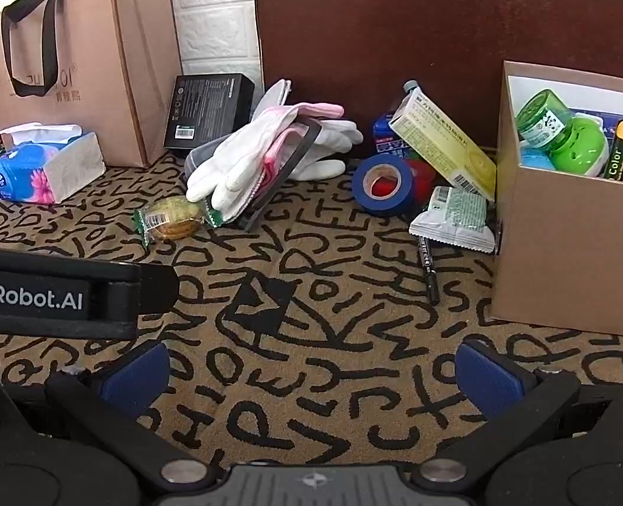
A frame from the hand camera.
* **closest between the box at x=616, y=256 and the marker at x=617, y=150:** The box.
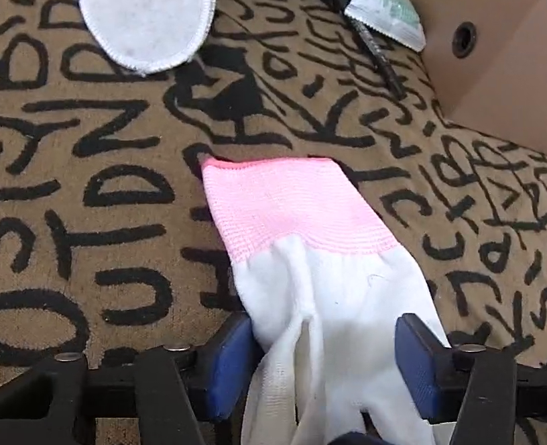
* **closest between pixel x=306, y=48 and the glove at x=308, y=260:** The glove at x=308, y=260.
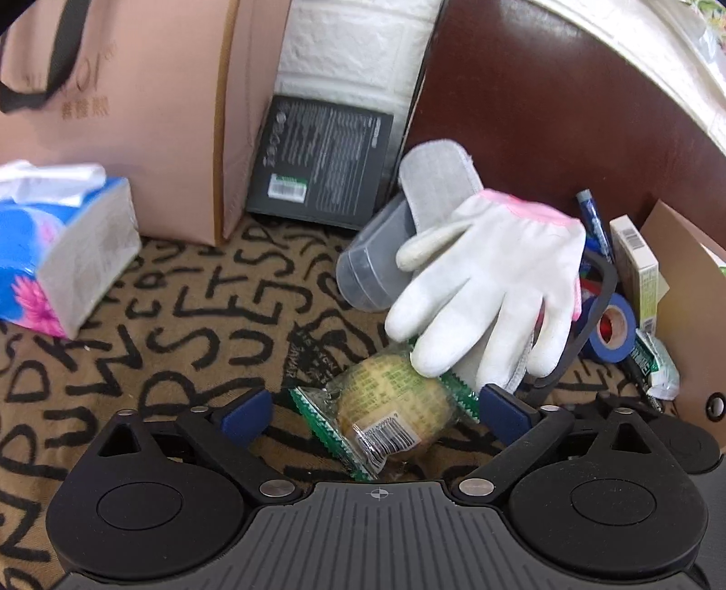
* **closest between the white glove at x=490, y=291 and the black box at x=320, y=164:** The white glove.
